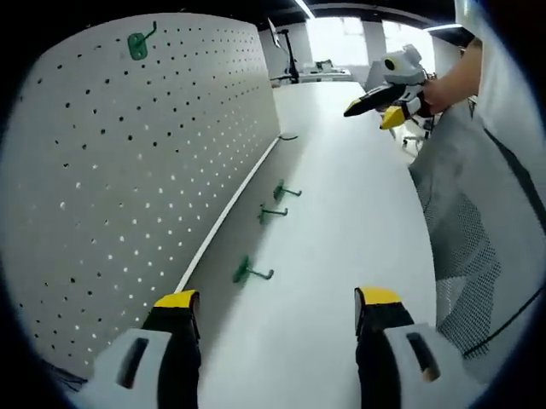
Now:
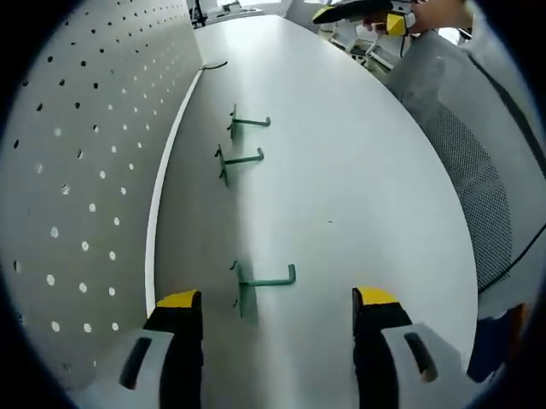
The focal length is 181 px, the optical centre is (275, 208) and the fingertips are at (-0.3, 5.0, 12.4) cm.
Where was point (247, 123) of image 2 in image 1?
[287, 192]
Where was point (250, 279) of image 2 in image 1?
[249, 268]
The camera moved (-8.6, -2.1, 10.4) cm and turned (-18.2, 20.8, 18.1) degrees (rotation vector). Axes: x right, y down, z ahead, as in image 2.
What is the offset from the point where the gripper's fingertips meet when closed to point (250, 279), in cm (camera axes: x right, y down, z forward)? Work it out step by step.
Match in image 1: (249, 268)
Lens distortion: small
With the camera's turn undone = (249, 268) rotated by (18.2, -20.8, -18.1) degrees = (192, 228)
Parallax in x = 192 - 250 = -58 px
Pixels from centre = 192 - 275 = -83 px
Depth = (focal length * move right - pixels from centre * move ahead) / parallax = (181 * (-8.6) - (-83) * 10.4) / (-58) = (-1556.6 - (-863.2)) / (-58) = -693.4 / (-58) = 12.0 cm
Right of the camera: about -1.7 cm
Down from the camera: about 5.1 cm
From the fingertips = (right, down, depth) - fingertips = (-1.7, 5.1, 12.0) - (-0.3, 5.0, 12.4) = (-1.4, 0.1, -0.4) cm
Between the fingers? yes
